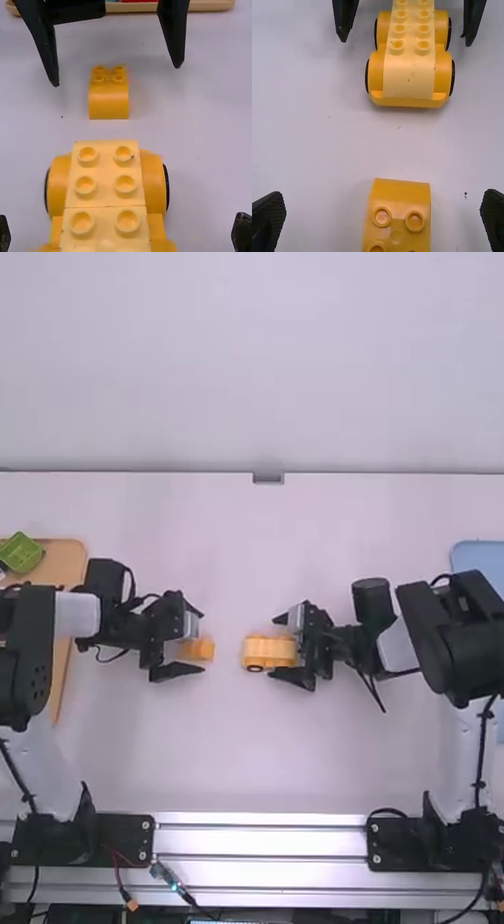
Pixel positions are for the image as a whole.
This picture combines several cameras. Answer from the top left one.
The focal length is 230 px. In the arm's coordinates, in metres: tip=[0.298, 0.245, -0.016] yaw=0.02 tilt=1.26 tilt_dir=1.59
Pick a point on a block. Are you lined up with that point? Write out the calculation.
Block: at (108, 98)
Going straight down, the gripper lands at: (121, 227)
Offset right in the image: about -0.009 m
Offset up in the image: about 0.106 m
Image right, in the arm's axes = (cos(yaw), sin(yaw)) = (cos(0.02), sin(0.02)) = (1.000, 0.020)
Image up, in the arm's axes = (-sin(yaw), cos(yaw)) = (-0.020, 1.000)
Move = offset right * image right + offset up * image up = -0.009 * (1.000, 0.020) + 0.106 * (-0.020, 1.000) = (-0.011, 0.106) m
Goal = tip + move = (0.298, 0.245) + (-0.011, 0.106) = (0.287, 0.351) m
Length of the move = sqrt((-0.011)^2 + 0.106^2) = 0.107 m
Lined up (within 0.02 m)? 0.107 >= 0.02, so no
